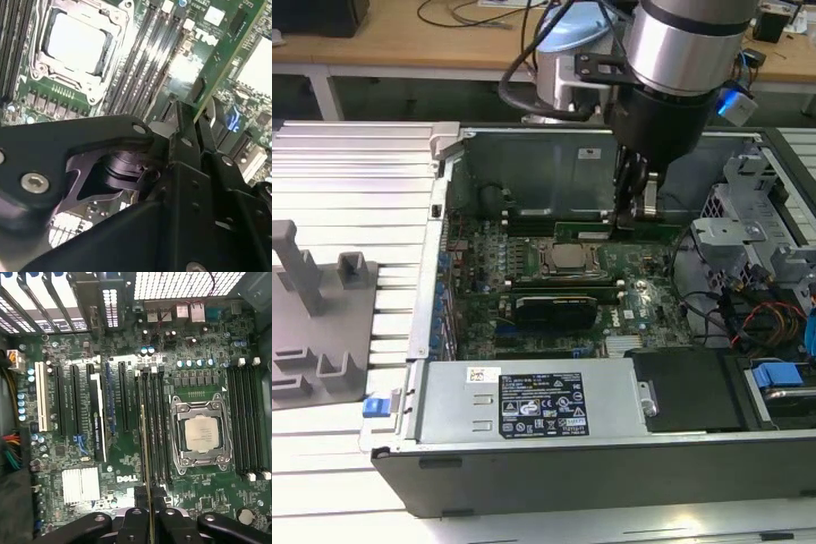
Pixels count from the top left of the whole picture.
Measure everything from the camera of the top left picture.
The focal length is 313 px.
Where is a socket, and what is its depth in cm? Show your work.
Position in the image: (76, 39)
Edges: (34, 22), (120, 55)
Size in the image = sqrt((120 - 34)^2 + (55 - 22)^2) = 92 px
Physical size: about 7.5 cm
Distance from the camera = focal length * physical size / size in the image = 313 * 7.5 / 92 = 25.5 cm
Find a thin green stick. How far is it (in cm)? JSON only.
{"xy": [234, 46], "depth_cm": 15.5}
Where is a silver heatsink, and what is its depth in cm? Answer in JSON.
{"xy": [271, 69], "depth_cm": 26.0}
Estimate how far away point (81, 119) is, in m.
0.102
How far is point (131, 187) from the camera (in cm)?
11.1
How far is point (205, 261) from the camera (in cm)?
6.7
